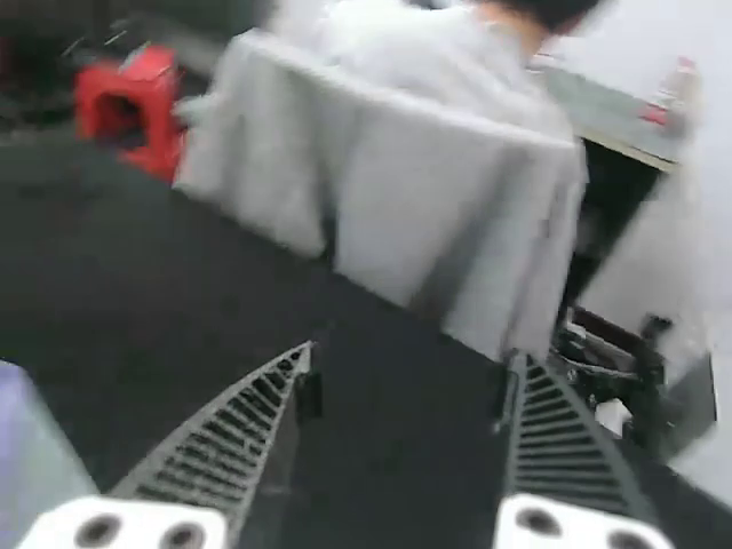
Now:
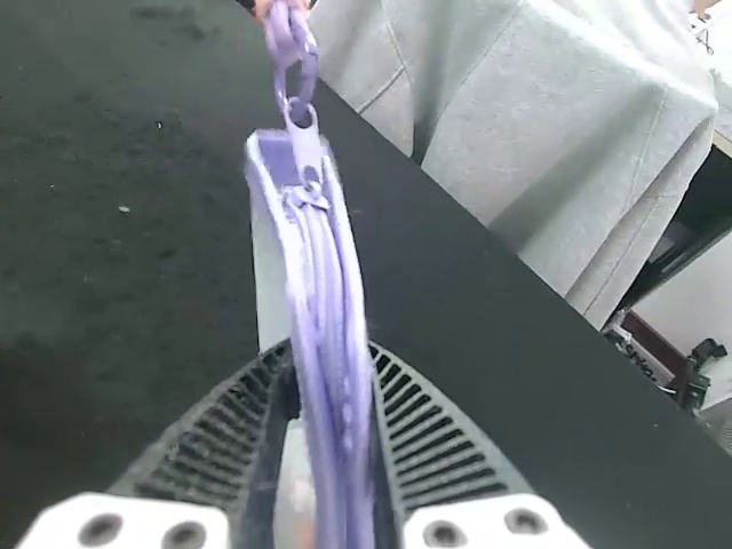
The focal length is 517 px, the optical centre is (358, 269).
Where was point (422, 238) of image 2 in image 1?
[350, 338]
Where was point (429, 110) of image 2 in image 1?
[329, 206]
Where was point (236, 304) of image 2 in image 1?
hidden
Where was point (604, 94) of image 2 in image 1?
[478, 161]
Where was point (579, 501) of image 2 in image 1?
out of view
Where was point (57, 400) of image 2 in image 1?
out of view
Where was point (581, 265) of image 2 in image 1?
[507, 310]
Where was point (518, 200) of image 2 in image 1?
[433, 265]
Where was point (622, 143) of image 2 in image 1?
[508, 197]
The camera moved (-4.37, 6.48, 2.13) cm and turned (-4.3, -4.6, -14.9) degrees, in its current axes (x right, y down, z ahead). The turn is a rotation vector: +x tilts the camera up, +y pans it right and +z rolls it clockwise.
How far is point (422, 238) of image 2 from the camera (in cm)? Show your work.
Same point in image 1: (350, 338)
Lens distortion: small
Without the rotation = (350, 338) rotated by (4.3, 4.6, 14.9) degrees = (379, 300)
Shift in y = 300 − 238 = 62 px
Pixels from centre = 300 − 269 = 31 px
Depth = (focal length × move down − pixels from centre × move ahead) / shift = (517 × 6.48 − 31 × 2.13) / 62 = (3350.16 − 66.03) / 62 = 3284.13 / 62 = 53.0 cm
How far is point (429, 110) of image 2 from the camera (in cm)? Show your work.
Same point in image 1: (329, 206)
Lens distortion: small
Without the rotation = (329, 206) rotated by (4.3, 4.6, 14.9) degrees = (392, 167)
Shift in y = 167 − 110 = 57 px
Pixels from centre = 167 − 269 = -102 px
Depth = (focal length × move down − pixels from centre × move ahead) / shift = (517 × 6.48 − (-102) × 2.13) / 57 = (3350.16 − (-217.26)) / 57 = 3567.42 / 57 = 62.6 cm
